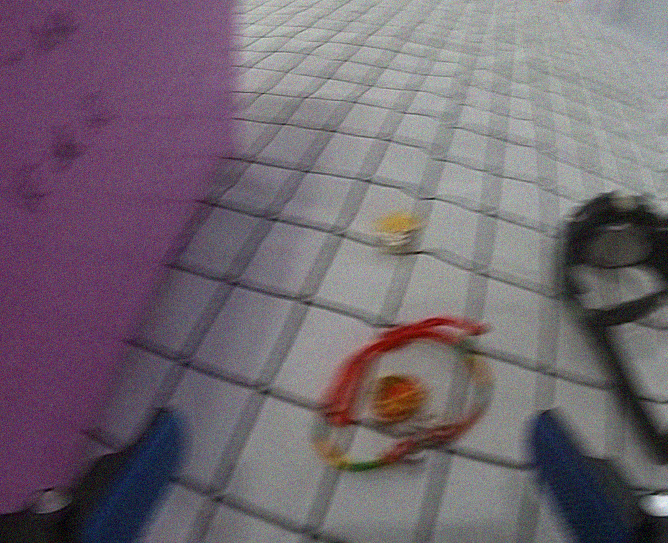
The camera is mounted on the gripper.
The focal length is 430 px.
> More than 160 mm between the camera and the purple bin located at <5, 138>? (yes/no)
No
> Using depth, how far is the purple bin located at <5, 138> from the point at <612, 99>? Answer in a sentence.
The purple bin located at <5, 138> and the point at <612, 99> are 515 mm apart.
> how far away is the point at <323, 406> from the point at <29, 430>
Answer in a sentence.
From the point at <29, 430> to the point at <323, 406> it is 110 mm.
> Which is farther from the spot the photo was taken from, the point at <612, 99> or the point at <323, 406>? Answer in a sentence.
Of the point at <612, 99> and the point at <323, 406>, the one sitting further away is the point at <612, 99>.
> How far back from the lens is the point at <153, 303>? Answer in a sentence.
The point at <153, 303> has a depth from the camera of 198 mm.
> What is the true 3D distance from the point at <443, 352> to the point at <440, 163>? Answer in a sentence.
Between the point at <443, 352> and the point at <440, 163>, the distance is 142 mm.
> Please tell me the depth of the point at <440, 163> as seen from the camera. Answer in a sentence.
The distance from the camera to the point at <440, 163> is 272 mm.
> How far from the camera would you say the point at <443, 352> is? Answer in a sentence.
Measured from the camera, the point at <443, 352> is 180 mm away.
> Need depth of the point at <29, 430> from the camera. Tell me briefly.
The point at <29, 430> is at a depth of 109 mm.
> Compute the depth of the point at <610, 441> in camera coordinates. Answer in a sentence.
Relative to the camera, the point at <610, 441> sits at a depth of 151 mm.
